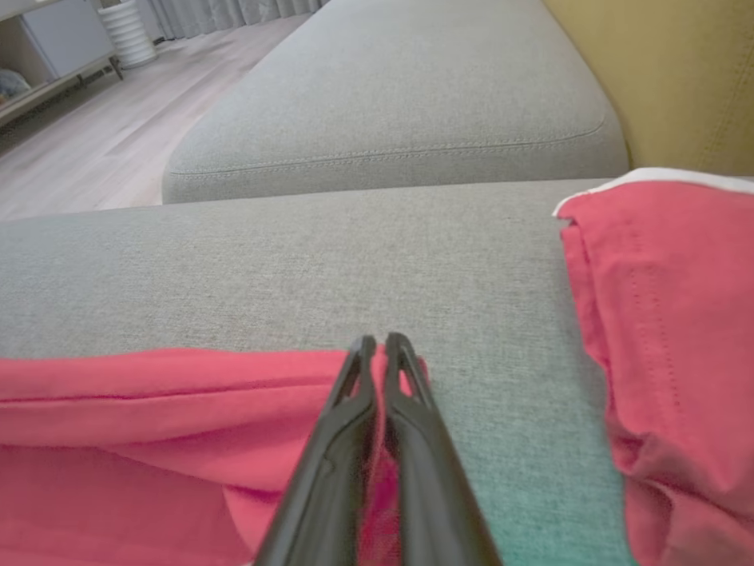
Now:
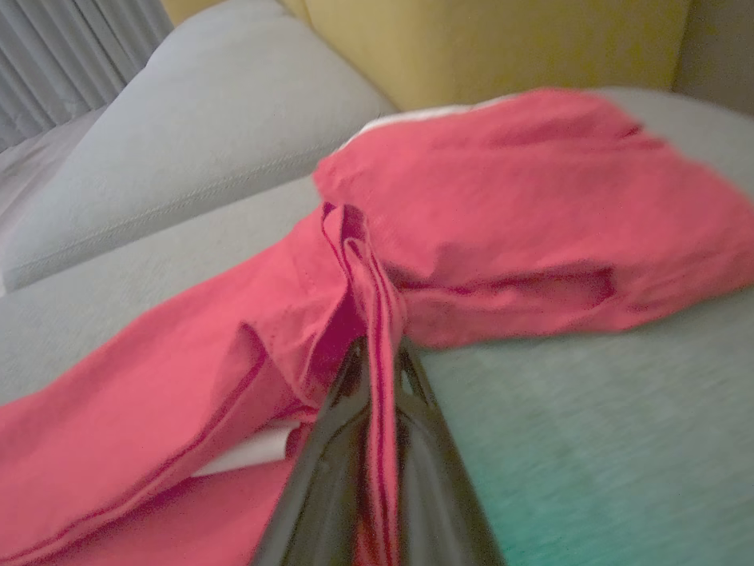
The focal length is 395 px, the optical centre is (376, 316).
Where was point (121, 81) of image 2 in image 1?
[317, 0]
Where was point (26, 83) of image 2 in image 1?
out of view
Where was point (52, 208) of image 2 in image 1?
[225, 122]
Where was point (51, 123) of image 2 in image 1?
[242, 21]
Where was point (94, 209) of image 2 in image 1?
[263, 139]
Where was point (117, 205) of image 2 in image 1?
[286, 141]
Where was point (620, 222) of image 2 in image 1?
out of view
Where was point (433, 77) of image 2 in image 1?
[697, 102]
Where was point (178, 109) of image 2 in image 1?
[373, 51]
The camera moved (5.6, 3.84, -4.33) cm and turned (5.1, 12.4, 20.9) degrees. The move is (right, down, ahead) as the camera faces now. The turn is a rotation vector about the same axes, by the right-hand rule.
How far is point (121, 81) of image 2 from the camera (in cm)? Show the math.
Same point in image 1: (317, 0)
Lens distortion: small
Corrected for the turn = (317, 0) rotated by (-5.1, -12.4, -20.9) degrees = (125, 86)
Disparity in y = 86 - 81 = 5 px, too small to triangulate
Depth by eye ≈ 285.2 cm
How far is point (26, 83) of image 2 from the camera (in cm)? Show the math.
Same point in image 1: out of view, so can't triangulate
Depth by eye ≈ 269.1 cm
